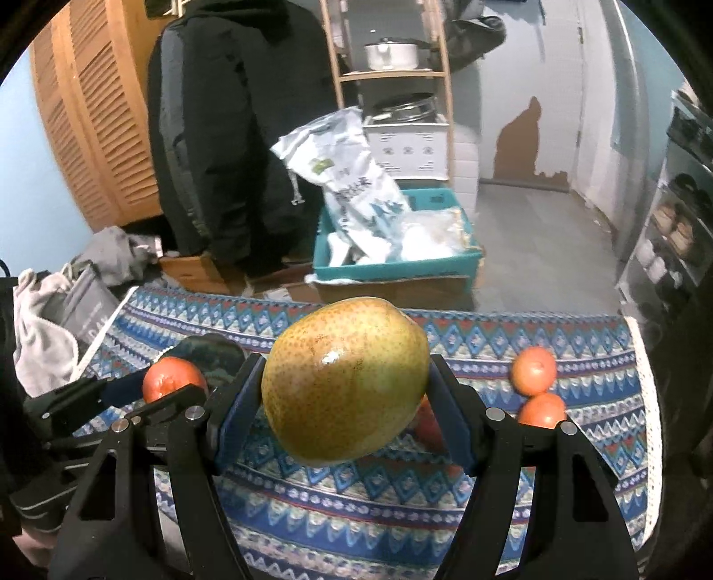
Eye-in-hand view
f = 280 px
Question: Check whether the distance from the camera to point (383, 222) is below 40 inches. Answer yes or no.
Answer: Yes.

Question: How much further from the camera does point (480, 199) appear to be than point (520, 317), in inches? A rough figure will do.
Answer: 37 inches.

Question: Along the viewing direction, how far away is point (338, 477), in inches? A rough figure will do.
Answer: 11 inches.

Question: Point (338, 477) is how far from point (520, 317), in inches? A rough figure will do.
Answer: 13 inches.

